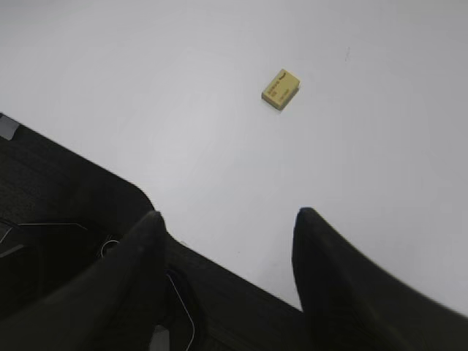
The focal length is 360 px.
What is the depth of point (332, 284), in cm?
8.5
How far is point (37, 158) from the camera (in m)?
1.04
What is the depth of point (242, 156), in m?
0.32
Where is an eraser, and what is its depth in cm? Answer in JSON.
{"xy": [283, 87], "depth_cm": 33.0}
